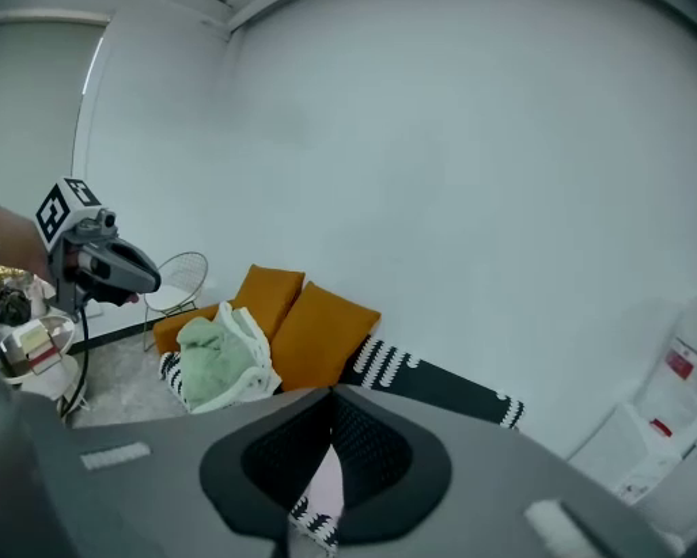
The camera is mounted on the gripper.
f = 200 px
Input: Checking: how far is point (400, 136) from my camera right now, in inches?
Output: roughly 31.9 in
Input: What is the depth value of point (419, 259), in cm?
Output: roughly 88.8 cm
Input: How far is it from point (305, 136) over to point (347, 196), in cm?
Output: roughly 46.8 cm
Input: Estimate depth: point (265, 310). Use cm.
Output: roughly 110.6 cm
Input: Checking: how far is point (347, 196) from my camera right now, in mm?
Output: roughly 993 mm
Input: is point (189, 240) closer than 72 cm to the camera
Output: no
